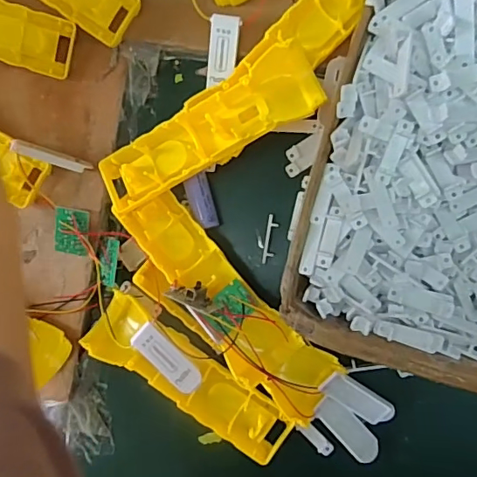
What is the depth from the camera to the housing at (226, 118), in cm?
34.1
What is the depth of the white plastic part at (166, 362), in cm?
34.9
